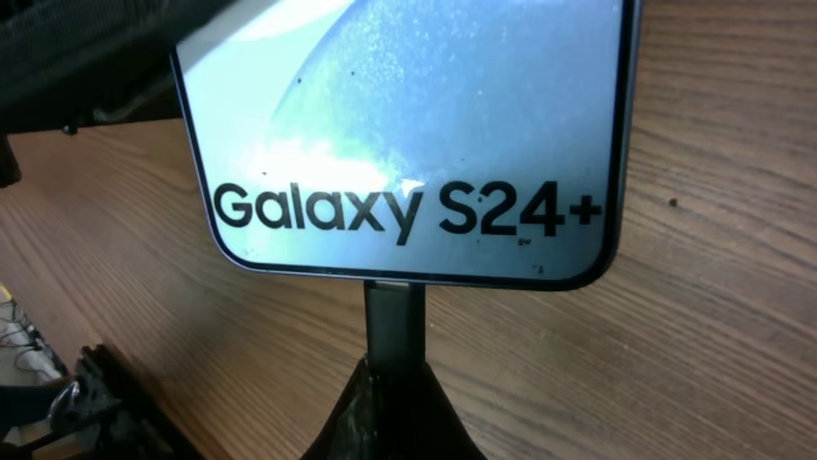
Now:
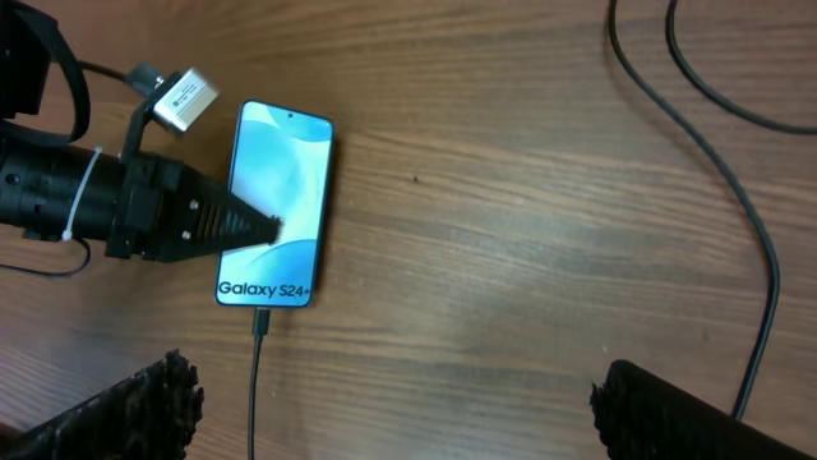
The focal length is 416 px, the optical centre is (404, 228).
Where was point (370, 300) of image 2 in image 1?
[551, 367]
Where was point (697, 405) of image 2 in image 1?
on the gripper
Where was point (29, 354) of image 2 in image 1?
[146, 289]
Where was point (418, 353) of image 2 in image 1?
out of view
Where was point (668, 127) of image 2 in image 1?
out of view
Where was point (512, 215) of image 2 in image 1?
out of view
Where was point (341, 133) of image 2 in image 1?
hidden
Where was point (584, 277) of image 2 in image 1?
out of view
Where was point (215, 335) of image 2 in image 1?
[328, 337]
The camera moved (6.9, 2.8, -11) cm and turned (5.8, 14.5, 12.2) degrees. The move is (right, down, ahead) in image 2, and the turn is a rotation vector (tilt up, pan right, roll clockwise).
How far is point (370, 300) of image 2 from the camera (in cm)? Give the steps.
Same point in image 1: (551, 367)
Lens distortion: small
Corrected for the turn = (551, 367) rotated by (-5.8, -14.5, -12.2) degrees = (473, 382)
Disparity in x = 473 - 370 = 103 px
Pixels from centre = 473 - 404 = 69 px
Depth = (focal length * move right - pixels from centre * move ahead) / disparity = (416 * 6.9 - 69 * (-11)) / 103 = (2870.4 - (-759)) / 103 = 3629.4 / 103 = 35.2 cm
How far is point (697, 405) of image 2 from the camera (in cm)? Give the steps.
Same point in image 1: it moves with the camera, so can't triangulate
Depth by eye ~ 7.0 cm
